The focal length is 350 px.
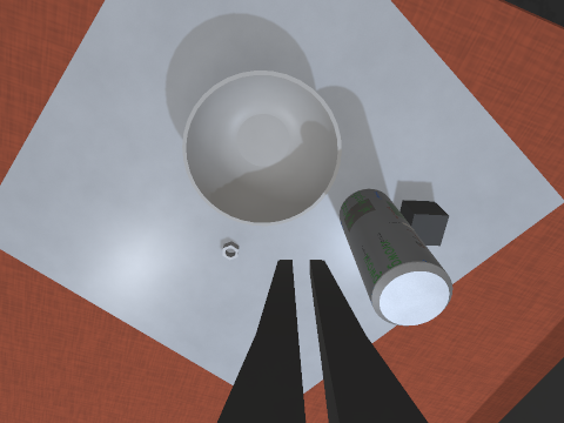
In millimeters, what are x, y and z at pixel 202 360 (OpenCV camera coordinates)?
(-102, 188, 437)

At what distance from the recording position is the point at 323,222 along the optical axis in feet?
1.171

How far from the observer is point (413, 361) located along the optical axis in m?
0.445

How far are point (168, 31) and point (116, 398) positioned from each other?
1.523 feet

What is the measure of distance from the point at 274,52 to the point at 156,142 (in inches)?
5.21

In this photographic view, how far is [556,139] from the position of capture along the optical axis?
0.327m

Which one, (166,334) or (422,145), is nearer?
(422,145)

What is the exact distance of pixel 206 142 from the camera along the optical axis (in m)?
0.297

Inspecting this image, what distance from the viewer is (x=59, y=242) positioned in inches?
14.15

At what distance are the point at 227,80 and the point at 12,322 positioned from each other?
1.305ft

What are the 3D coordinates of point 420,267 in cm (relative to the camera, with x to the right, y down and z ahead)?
(8.6, 3.5, 22.3)

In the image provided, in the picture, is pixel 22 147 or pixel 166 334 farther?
pixel 166 334

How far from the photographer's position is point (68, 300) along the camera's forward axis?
0.392 m

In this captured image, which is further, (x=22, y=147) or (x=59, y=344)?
(x=59, y=344)

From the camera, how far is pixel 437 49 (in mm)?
291

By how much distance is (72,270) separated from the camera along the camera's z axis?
0.375 m

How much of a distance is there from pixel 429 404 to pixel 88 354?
0.455 m
